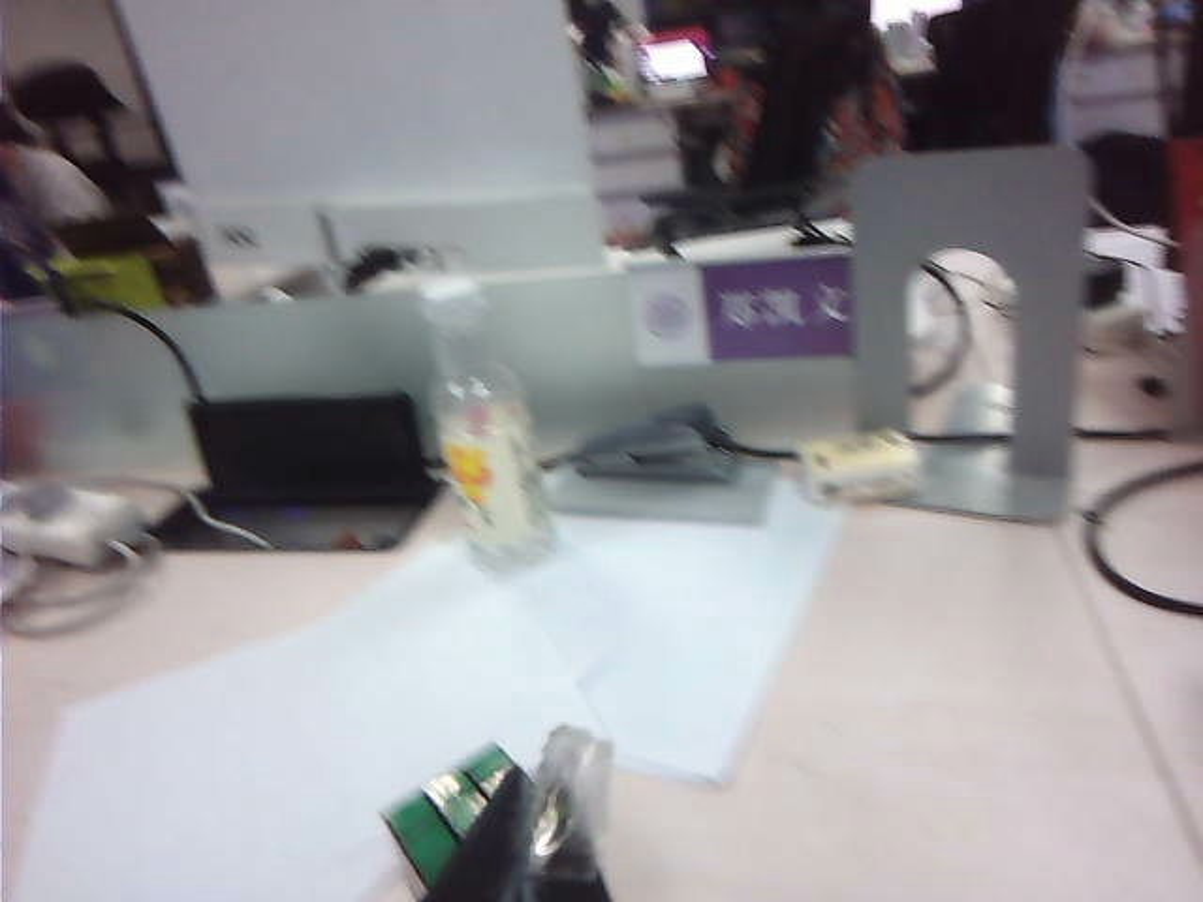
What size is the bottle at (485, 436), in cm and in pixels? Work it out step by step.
True size ≈ 20.8 cm
Opposite edges: (452, 276), (512, 565)
Apparent size = √((512 − 452)² + (565 − 276)²) = 295 px
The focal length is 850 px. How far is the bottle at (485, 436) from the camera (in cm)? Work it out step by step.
Depth = focal length × true size / apparent size = 850 × 20.8 / 295 = 59.9 cm
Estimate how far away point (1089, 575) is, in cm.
52.6
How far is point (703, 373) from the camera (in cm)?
70.4
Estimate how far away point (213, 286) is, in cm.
116.5
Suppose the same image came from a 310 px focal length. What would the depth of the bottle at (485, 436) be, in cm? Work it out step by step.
Depth = focal length × true size / apparent size = 310 × 20.8 / 295 = 21.9 cm
